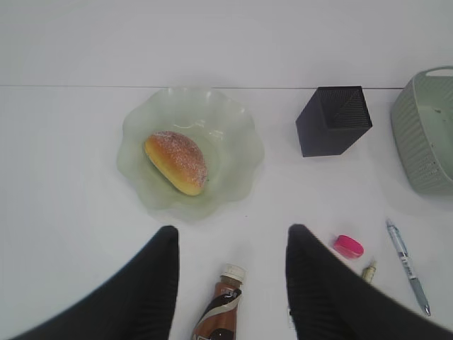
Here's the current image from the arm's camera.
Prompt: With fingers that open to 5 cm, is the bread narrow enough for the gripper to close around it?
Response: no

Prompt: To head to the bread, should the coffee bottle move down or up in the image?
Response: up

